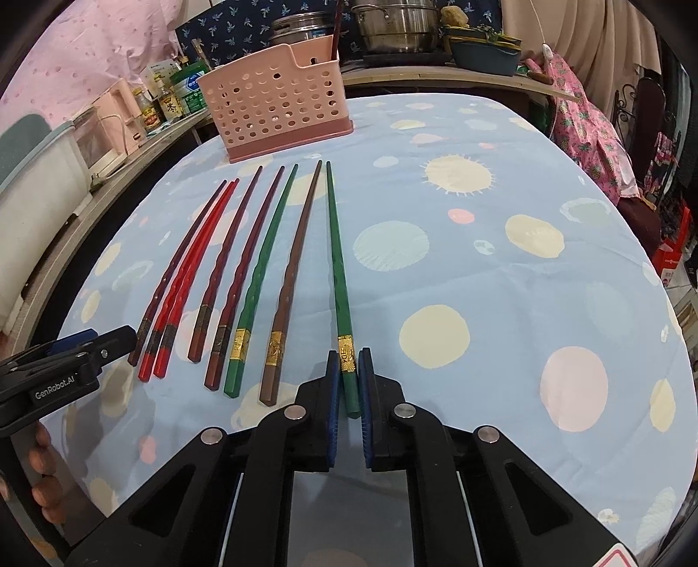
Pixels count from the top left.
real distance the spot at 378,296 to the spot at 422,397: 2.4 inches
real distance the spot at 147,398 to the spot at 340,100: 14.5 inches
real distance the spot at 225,288 to the spot at 354,214: 4.3 inches
depth at the spot at 378,296: 5.9 inches
the spot at 422,397 observed depth: 4.4 inches
